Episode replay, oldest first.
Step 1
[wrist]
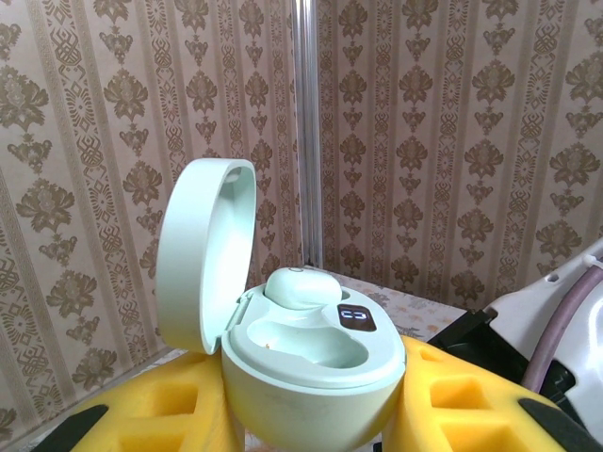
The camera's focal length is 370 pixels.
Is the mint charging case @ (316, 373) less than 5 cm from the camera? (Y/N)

N.

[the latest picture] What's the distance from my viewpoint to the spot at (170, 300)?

From the lens, the spot at (170, 300) is about 6.1 cm away.

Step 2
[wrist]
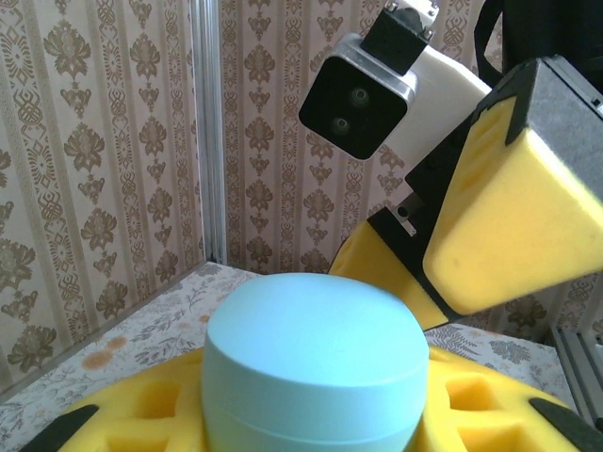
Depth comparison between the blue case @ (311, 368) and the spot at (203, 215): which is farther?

Between the blue case @ (311, 368) and the spot at (203, 215), the more distant from the lens is the spot at (203, 215).

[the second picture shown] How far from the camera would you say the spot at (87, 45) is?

The estimated depth of the spot at (87, 45) from the camera is 53.0 cm.

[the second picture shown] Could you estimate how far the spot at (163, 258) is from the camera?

By my estimate, the spot at (163, 258) is 76.5 cm from the camera.

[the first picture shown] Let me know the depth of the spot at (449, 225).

From where the picture was taken, the spot at (449, 225) is about 76.1 cm away.

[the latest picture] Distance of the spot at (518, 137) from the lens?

In camera coordinates, the spot at (518, 137) has a depth of 7.9 cm.

